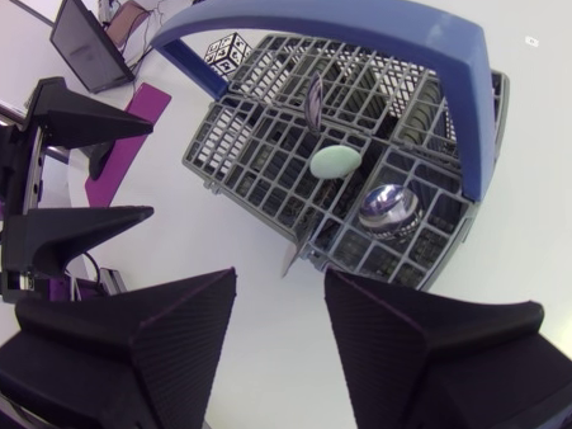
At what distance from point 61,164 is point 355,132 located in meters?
2.889

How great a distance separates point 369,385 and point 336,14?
11.1 cm

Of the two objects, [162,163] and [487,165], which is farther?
[162,163]

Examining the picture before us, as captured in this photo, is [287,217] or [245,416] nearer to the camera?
[287,217]

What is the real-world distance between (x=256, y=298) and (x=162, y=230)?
21.2cm

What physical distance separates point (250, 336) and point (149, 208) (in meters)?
0.200

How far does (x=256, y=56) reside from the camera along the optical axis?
0.770 feet

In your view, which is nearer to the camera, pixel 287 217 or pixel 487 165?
pixel 487 165

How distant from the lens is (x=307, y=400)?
0.242m

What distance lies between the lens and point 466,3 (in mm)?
256

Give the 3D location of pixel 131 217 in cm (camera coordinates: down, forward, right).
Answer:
(0.3, 14.5, -8.6)

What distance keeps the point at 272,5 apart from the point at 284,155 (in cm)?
11.4

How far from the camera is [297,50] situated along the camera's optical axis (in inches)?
8.22

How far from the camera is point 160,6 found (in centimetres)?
97.7

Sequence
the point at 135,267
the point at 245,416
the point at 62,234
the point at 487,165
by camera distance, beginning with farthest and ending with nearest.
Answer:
the point at 135,267
the point at 245,416
the point at 62,234
the point at 487,165

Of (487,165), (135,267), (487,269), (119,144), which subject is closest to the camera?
(487,165)

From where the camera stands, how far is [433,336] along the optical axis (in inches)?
1.91

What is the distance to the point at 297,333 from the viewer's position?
0.270m

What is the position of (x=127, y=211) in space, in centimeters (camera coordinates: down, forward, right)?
(-0.1, 14.4, -8.9)

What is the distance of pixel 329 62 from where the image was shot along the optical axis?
188 mm

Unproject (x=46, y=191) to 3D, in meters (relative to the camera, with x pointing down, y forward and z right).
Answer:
(-0.186, 2.008, -2.244)

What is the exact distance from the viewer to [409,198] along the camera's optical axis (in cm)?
12.4

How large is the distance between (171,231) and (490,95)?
0.421 metres
